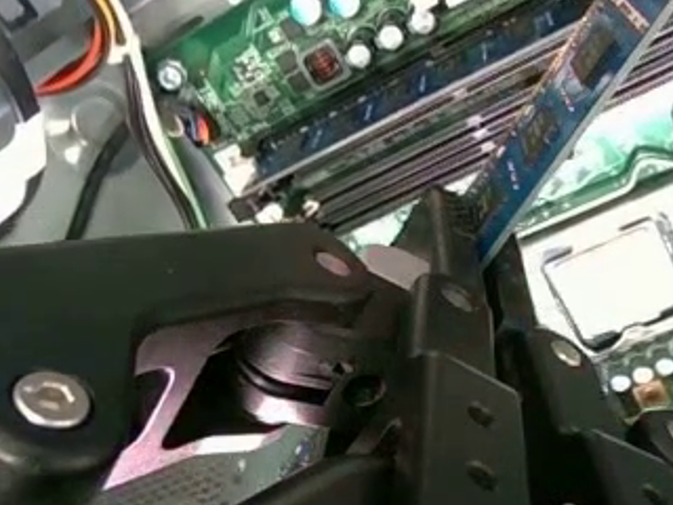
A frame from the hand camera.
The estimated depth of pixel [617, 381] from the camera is 25.4 cm.
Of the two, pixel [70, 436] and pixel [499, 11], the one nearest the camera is pixel [70, 436].
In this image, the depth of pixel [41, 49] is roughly 19.2 cm.
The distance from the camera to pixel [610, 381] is 25.5 cm.
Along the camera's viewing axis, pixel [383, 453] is 9.4 cm out.
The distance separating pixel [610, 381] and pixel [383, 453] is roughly 18.2 cm.
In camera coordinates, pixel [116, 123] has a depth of 25.2 cm.
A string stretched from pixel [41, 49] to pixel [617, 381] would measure 18.6 cm.
